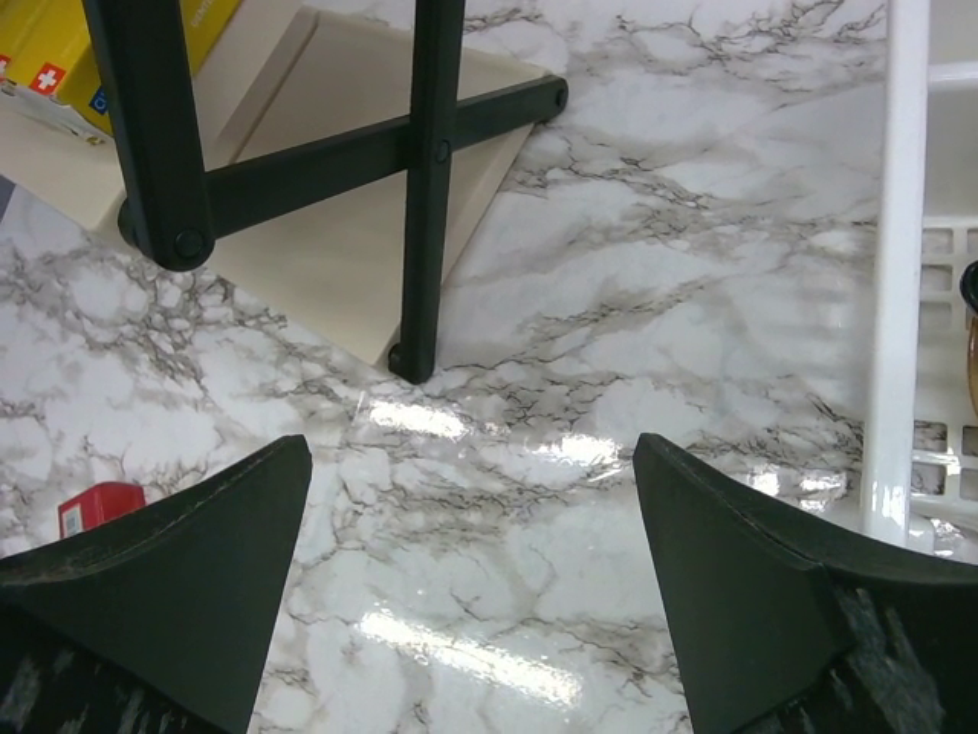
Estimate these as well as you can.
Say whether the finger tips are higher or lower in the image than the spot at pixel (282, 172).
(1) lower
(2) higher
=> (1) lower
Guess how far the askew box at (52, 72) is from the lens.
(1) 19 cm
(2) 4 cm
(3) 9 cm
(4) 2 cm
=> (1) 19 cm
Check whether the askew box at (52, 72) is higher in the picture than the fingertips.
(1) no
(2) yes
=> (2) yes
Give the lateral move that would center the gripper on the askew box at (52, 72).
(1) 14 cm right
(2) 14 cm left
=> (2) 14 cm left
